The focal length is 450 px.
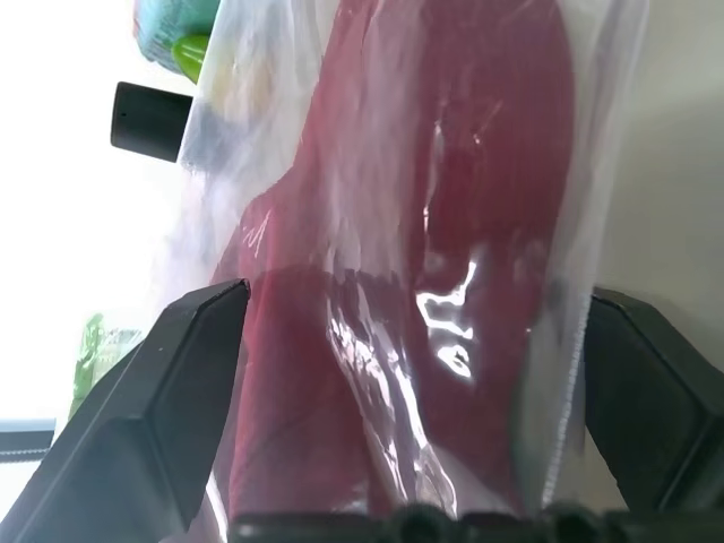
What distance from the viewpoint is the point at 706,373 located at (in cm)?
6.3

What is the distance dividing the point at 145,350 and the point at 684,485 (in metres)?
0.083

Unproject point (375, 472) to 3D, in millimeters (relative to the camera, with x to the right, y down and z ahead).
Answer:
(3, 42, 92)

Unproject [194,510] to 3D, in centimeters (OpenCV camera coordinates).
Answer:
(-2.8, 4.1, 7.5)

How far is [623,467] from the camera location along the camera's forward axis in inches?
2.86

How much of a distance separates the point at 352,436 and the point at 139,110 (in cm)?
30.2

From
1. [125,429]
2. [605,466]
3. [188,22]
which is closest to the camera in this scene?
[125,429]

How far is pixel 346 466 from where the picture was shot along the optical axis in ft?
0.306

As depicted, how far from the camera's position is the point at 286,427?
9.7 centimetres

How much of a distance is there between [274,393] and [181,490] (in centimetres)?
3.2

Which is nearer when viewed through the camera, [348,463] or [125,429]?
[125,429]

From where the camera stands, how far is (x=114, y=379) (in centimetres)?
6.6

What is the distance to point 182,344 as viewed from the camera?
0.069 meters

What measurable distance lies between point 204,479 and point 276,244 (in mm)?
60

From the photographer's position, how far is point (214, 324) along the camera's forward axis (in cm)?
7.8

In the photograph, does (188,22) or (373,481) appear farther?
(188,22)

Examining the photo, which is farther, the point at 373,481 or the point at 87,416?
the point at 373,481

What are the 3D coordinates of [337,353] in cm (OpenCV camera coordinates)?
(-0.5, 1.8, 9.8)

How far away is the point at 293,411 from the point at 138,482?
0.040 meters

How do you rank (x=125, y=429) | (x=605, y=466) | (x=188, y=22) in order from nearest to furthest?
(x=125, y=429) < (x=605, y=466) < (x=188, y=22)

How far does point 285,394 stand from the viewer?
0.325ft

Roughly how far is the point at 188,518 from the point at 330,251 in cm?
6.1

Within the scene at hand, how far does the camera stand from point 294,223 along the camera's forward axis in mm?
117
